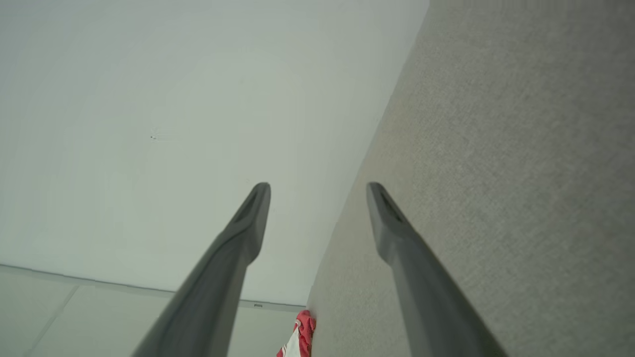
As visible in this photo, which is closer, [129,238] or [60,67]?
[60,67]

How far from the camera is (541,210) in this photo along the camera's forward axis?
13.2 cm

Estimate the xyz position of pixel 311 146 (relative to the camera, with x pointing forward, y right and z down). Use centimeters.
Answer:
(67.6, -1.3, -8.5)

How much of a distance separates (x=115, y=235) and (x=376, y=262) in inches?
41.29

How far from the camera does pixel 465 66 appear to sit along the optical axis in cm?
21.3

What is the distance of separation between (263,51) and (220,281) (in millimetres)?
574

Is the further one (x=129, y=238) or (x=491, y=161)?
(x=129, y=238)

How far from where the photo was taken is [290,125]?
64.2 centimetres

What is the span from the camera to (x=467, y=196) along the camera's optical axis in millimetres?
184

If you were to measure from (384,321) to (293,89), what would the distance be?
51.2cm

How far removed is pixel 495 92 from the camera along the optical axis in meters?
0.175

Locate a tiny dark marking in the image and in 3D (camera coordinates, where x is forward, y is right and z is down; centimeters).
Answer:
(153,138), at (67.4, -45.9, -10.8)

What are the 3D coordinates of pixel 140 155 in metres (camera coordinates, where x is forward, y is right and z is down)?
(0.707, -0.520, -0.060)

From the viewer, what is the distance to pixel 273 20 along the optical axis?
506mm

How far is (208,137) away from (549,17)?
2.256 feet

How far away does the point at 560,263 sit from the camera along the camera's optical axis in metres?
0.119

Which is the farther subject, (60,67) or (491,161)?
(60,67)

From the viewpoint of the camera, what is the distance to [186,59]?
0.554 m
